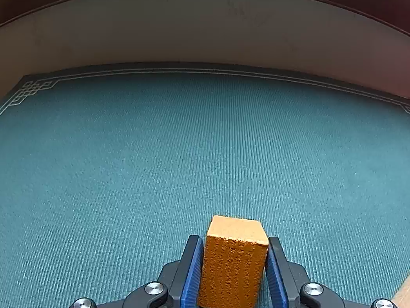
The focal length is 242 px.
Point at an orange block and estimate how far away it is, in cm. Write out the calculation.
Location: (233, 263)
Edges: (203, 260), (263, 269)
Size in pixels = √((263 − 203)² + (269 − 260)²) = 61 px
Actual size ≈ 2.8 cm
Distance = focal length × actual size / size in pixels = 242 × 2.8 / 61 = 11.1 cm
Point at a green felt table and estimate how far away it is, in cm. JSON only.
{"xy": [232, 149], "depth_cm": 19.4}
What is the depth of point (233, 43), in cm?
29.8
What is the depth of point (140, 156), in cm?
17.8
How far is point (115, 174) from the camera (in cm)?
16.3
